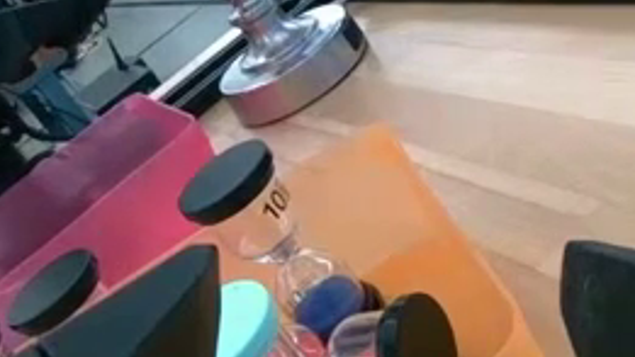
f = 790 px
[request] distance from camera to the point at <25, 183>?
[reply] About 0.68 meters.
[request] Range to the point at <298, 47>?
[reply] About 0.64 meters.
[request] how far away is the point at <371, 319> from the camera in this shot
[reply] About 0.31 meters.
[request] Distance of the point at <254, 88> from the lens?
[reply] About 0.63 meters.
